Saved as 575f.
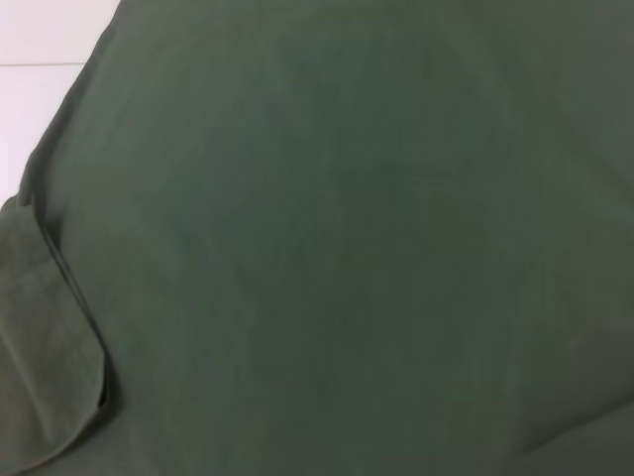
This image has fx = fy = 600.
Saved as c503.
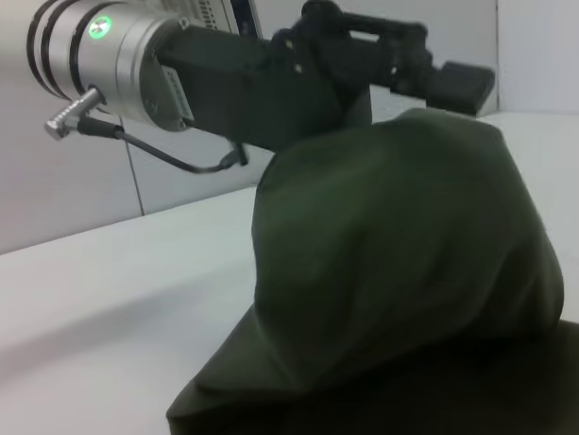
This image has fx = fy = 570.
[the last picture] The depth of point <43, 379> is 43 cm.
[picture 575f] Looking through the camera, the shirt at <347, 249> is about 32 cm away.
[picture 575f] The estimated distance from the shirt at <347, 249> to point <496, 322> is 9 cm.
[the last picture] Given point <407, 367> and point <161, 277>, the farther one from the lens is point <161, 277>.
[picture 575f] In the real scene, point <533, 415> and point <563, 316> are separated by 4 cm, point to point.
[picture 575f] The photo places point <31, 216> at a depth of 44 cm.
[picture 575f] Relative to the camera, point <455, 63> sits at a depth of 35 cm.
